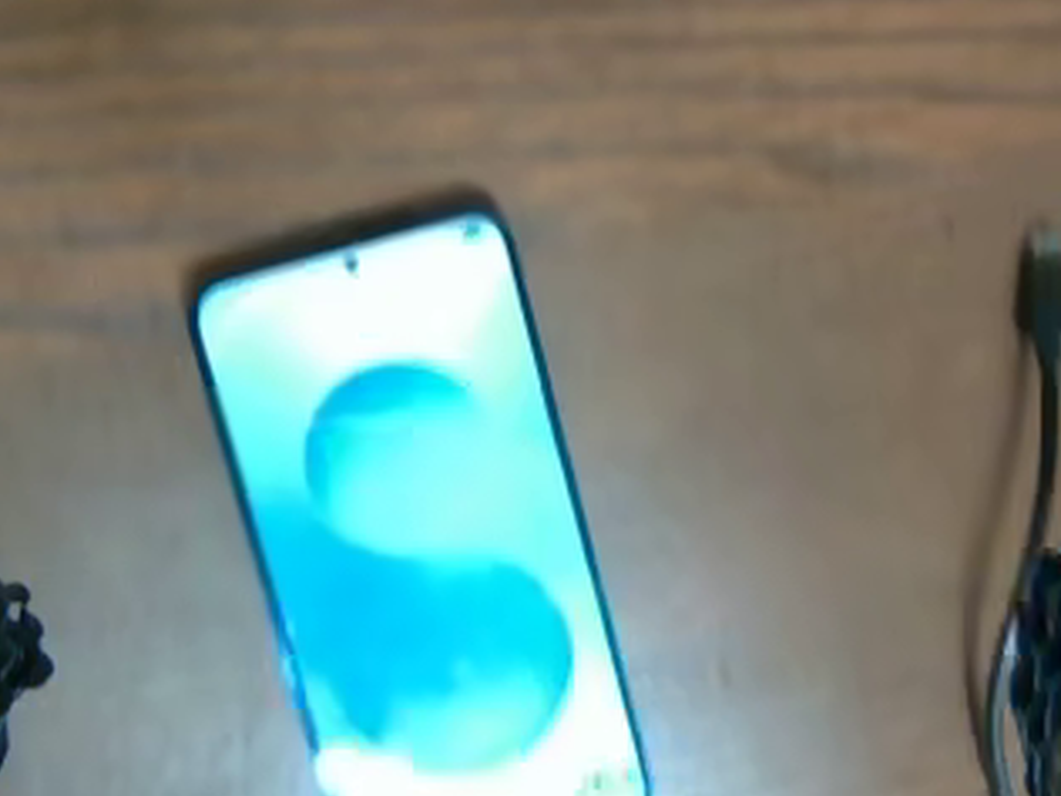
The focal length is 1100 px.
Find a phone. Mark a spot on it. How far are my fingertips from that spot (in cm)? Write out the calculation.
Where the fingertips would meet: at (518, 626), depth ≈ 9.5 cm
Phone: at (360, 324), depth ≈ 24.5 cm
Forward = object depth − fingertip depth = 24.5 − 9.5 = 15.0 cm
Right of the fingertips ≈ -3.7 cm
Down from the fingertips ≈ -1.5 cm
Straight-line distance = √(forward² + right² + down²) = √(15.0² + (-3.7)² + (-1.5)²) = 15.5 cm
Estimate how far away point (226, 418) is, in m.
0.241
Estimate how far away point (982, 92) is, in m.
0.292
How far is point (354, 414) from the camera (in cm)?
24.6
